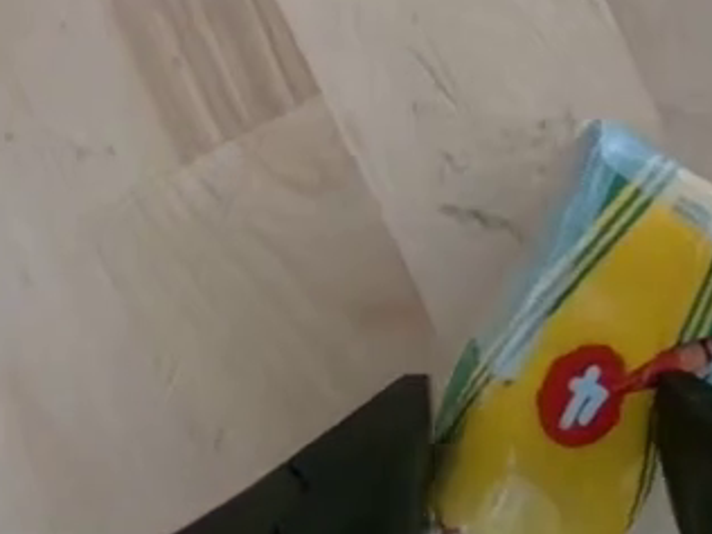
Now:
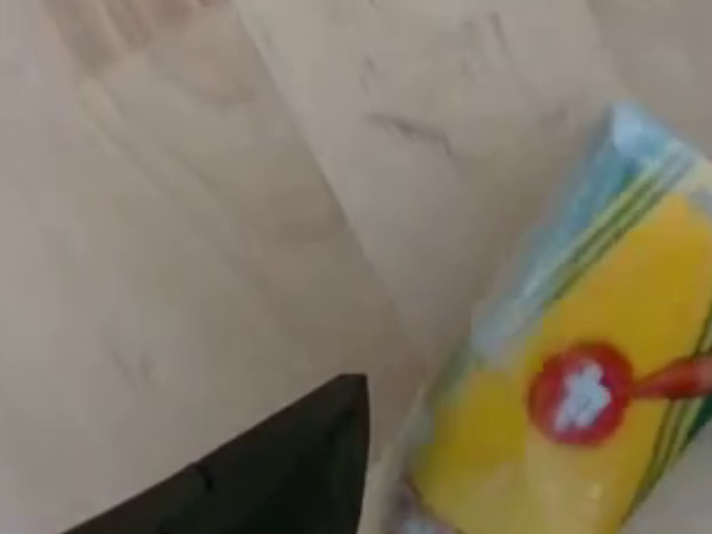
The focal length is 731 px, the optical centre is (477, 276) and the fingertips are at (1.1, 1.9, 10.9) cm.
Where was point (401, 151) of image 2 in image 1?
[476, 240]
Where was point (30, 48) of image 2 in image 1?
[132, 135]
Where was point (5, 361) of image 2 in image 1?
[80, 433]
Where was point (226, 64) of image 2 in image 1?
[314, 154]
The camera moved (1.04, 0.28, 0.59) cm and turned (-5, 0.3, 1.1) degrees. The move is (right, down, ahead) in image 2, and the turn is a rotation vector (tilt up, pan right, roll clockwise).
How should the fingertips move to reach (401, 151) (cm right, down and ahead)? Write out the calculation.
Same point in image 1: (476, 240)
Lens distortion: small
Corrected for the turn = (476, 240) rotated by (5, -0.3, -1.1) degrees = (471, 176)
Disparity in x = 471 - 401 = 70 px
Pixels from centre = 471 - 477 = -6 px
Depth = (focal length · move right - pixels from centre · move ahead) / disparity = (731 · 1.04 - (-6) · 0.59) / 70 = (760.24 - (-3.54)) / 70 = 763.78 / 70 = 10.9 cm
Right of the camera = (x - centre x) · depth / focal length = (401 - 477) · 10.9 / 731 = -1.1 cm
Down from the camera = (y - centre y) · depth / focal length = (151 - 276) · 10.9 / 731 = -1.9 cm
Offset = (right, down, depth) - fingertips = (-1.1, -1.9, 10.9) - (1.1, 1.9, 10.9) = (-2.2, -3.8, 0.0) cm
Between the fingers? no
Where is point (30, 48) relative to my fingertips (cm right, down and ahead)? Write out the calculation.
Same point in image 1: (132, 135)
Lens distortion: small
Corrected for the turn = (132, 135) rotated by (5, -0.3, -1.1) degrees = (117, 74)
Disparity in x = 117 - 30 = 87 px
Pixels from centre = 117 - 477 = -360 px
Depth = (focal length · move right - pixels from centre · move ahead) / disparity = (731 · 1.04 - (-360) · 0.59) / 87 = (760.24 - (-212.4)) / 87 = 972.64 / 87 = 11.2 cm
Right of the camera = (x - centre x) · depth / focal length = (30 - 477) · 11.2 / 731 = -6.8 cm
Down from the camera = (y - centre y) · depth / focal length = (48 - 276) · 11.2 / 731 = -3.5 cm
Offset = (right, down, depth) - fingertips = (-6.8, -3.5, 11.2) - (1.1, 1.9, 10.9) = (-7.9, -5.4, 0.3) cm
Between the fingers? no
